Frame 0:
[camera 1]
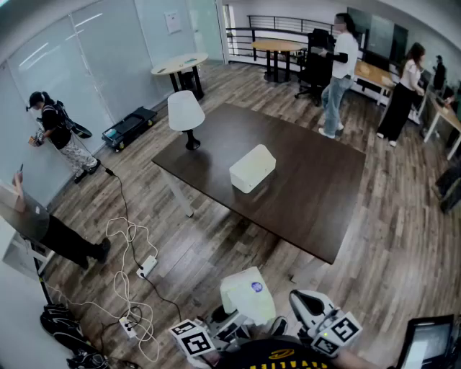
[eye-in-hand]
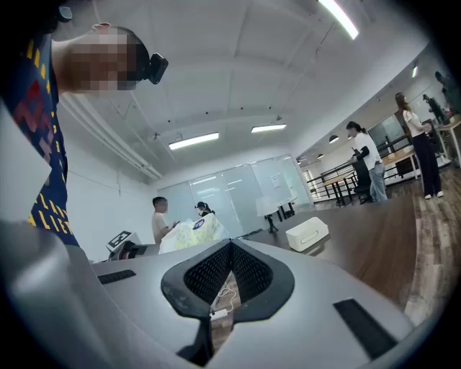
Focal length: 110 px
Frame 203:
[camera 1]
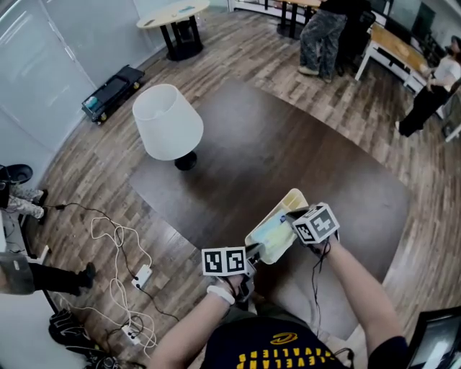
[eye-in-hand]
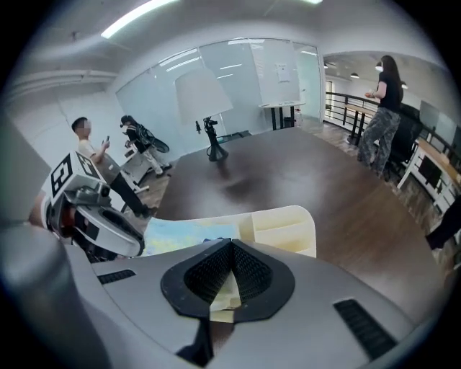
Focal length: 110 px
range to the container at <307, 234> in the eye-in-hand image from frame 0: 0.49 metres.
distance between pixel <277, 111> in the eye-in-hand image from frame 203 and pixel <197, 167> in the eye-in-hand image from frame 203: 2.70 metres.
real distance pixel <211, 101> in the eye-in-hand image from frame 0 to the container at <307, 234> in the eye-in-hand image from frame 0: 3.17 metres.
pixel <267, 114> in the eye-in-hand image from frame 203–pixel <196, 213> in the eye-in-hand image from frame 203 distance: 2.92 metres.
